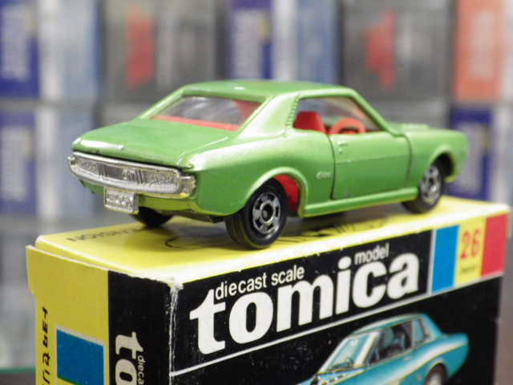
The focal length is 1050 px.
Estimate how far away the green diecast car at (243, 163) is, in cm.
16.3
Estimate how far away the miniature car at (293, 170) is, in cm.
16.3
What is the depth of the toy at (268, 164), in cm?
16.3
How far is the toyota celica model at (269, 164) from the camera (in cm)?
16.3
